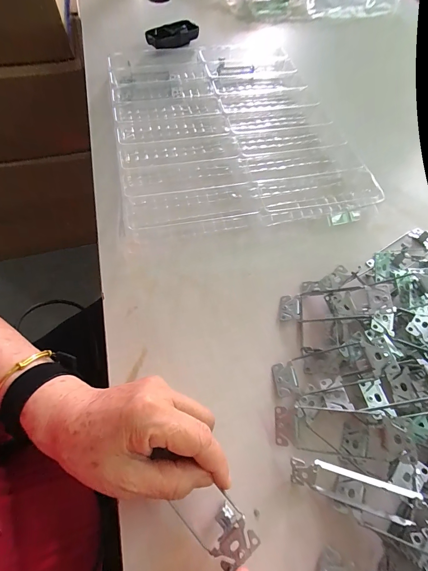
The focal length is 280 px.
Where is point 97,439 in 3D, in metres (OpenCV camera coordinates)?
(-0.079, 0.105, 0.194)

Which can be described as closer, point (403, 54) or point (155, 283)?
point (155, 283)

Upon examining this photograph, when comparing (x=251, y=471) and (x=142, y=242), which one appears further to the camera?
(x=142, y=242)

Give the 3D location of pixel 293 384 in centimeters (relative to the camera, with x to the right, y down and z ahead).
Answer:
(7.7, 9.5, 27.4)

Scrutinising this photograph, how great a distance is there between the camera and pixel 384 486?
20.4 cm

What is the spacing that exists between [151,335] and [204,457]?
13.5 cm

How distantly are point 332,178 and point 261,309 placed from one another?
232 millimetres

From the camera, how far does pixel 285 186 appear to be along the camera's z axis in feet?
1.318

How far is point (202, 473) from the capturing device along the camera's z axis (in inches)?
8.22

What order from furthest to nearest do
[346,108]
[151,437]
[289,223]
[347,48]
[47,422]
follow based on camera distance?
1. [346,108]
2. [347,48]
3. [289,223]
4. [47,422]
5. [151,437]

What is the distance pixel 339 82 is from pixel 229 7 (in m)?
0.387

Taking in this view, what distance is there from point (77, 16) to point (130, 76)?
0.608m

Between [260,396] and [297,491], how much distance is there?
0.264 feet

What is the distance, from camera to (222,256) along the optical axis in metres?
0.352

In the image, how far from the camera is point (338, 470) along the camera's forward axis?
218 mm

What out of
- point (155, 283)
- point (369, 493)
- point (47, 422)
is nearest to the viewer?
point (47, 422)

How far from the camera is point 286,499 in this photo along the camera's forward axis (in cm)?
24.0

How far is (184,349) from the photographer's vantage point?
0.300 m

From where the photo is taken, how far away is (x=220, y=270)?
345 mm

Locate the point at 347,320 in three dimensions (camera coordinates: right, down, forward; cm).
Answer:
(13.4, 3.6, 28.6)

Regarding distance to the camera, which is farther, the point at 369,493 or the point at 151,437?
the point at 369,493

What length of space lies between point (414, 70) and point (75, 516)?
1240 mm

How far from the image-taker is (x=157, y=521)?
231 mm
